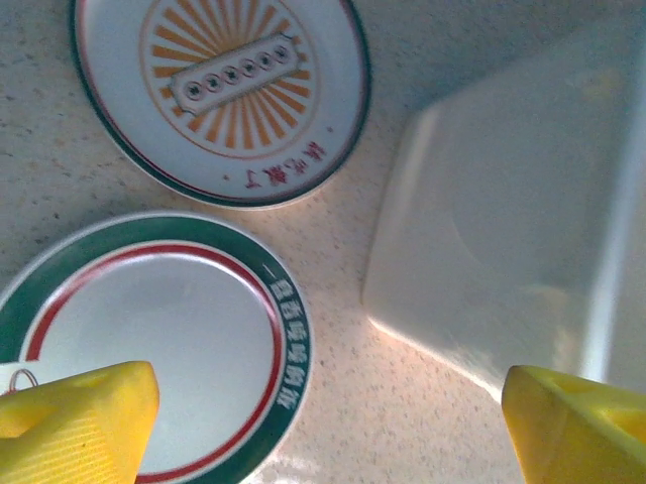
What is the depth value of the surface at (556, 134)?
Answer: Approximately 16.8 centimeters
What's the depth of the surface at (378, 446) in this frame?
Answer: Approximately 31.5 centimeters
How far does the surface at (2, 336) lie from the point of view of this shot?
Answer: Approximately 18.8 centimeters
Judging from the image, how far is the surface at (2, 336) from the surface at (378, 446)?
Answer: Approximately 26.5 centimeters
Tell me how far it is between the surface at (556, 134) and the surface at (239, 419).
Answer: Approximately 24.0 centimeters
